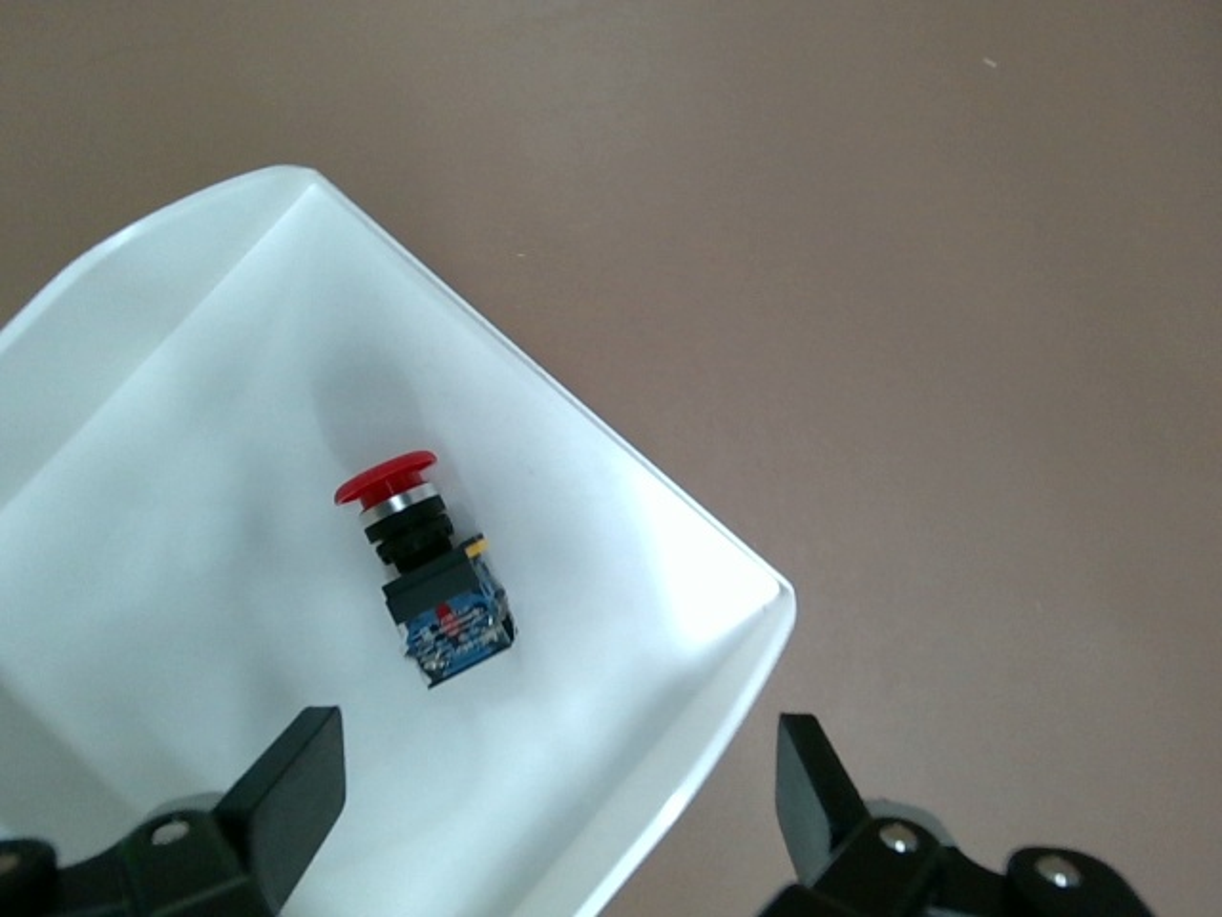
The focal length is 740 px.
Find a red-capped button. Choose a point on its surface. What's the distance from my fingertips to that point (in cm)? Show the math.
Where the fingertips would meet: pixel (567, 730), depth ≈ 16.4 cm
Red-capped button: pixel (396, 476), depth ≈ 26.9 cm
Ahead = object depth - fingertip depth = 26.9 - 16.4 = 10.5 cm
Right of the fingertips ≈ -6.9 cm
Down from the fingertips ≈ -5.4 cm
Straight-line distance = sqrt(ahead^2 + right^2 + down^2) = sqrt(10.5^2 + (-6.9)^2 + (-5.4)^2) = 13.7 cm
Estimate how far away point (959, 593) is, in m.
0.424
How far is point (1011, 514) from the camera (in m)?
0.425
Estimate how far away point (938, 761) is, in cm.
41.9
